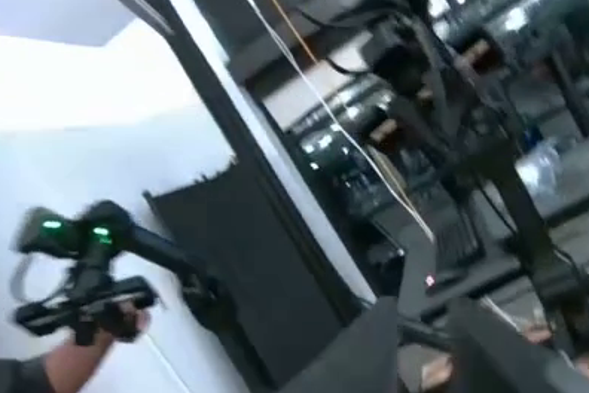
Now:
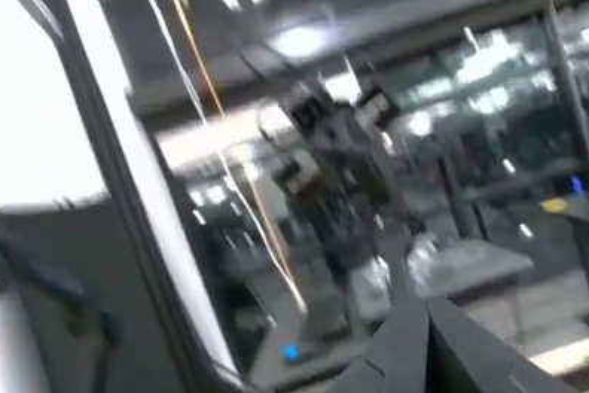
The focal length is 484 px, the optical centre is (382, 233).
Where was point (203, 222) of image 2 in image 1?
[320, 172]
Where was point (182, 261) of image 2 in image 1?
[309, 210]
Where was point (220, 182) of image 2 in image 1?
[328, 130]
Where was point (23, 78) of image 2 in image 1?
[140, 73]
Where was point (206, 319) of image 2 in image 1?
[343, 260]
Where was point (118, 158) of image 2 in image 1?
[241, 131]
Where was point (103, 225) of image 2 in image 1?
[238, 189]
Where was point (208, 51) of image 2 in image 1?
[288, 2]
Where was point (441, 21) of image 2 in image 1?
out of view
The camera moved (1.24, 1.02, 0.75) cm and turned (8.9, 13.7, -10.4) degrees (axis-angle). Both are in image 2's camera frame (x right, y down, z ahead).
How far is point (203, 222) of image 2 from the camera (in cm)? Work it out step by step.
Match in image 1: (320, 172)
Lens distortion: small
With the camera's turn undone = (320, 172) rotated by (-8.9, -13.7, 10.4) degrees = (204, 225)
Shift in y = 225 - 222 = 3 px, too small to triangulate
Depth ≈ 386.1 cm
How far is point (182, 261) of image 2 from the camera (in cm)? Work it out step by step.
Match in image 1: (309, 210)
Lens distortion: small
With the camera's turn undone = (309, 210) rotated by (-8.9, -13.7, 10.4) degrees = (183, 262)
Shift in x = 183 - 182 = 1 px, too small to triangulate
Depth ≈ 373.0 cm
